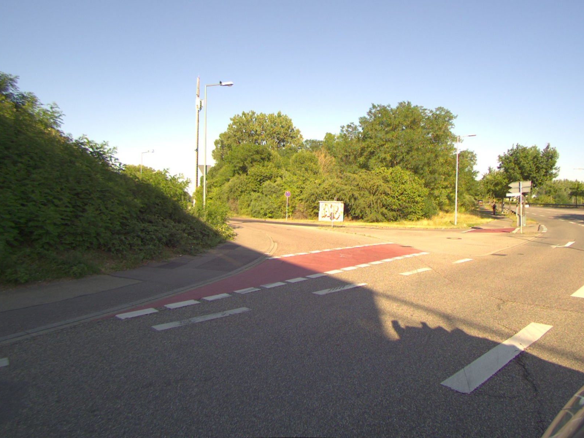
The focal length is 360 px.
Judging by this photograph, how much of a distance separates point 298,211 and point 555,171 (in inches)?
1051

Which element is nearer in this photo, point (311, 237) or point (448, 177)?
point (311, 237)

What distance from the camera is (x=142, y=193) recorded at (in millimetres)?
12599

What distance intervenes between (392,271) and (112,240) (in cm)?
693

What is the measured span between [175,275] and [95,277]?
156cm

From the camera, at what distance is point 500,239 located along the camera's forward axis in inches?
703

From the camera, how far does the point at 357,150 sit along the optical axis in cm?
5236

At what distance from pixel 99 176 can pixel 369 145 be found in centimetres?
4361

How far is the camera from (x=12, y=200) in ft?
23.3

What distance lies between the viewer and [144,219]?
11667 millimetres

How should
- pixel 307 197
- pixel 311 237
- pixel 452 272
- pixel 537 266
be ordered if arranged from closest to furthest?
pixel 452 272
pixel 537 266
pixel 311 237
pixel 307 197

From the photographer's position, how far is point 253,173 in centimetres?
4657

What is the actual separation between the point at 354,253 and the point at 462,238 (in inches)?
367

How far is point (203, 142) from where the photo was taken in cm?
2214

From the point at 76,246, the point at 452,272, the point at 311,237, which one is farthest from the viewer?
the point at 311,237

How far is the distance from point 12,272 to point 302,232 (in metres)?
15.0

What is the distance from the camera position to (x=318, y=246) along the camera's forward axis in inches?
544

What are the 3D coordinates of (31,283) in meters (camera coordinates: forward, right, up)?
(6.66, -4.74, -1.13)

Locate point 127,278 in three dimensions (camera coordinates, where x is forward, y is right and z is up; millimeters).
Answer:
(7600, -3418, -1186)

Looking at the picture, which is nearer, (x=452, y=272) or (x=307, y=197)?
(x=452, y=272)

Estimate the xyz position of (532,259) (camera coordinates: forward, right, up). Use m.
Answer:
(11.21, 7.48, -1.22)

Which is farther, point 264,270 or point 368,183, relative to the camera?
point 368,183

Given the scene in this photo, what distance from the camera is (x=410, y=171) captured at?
38875 millimetres
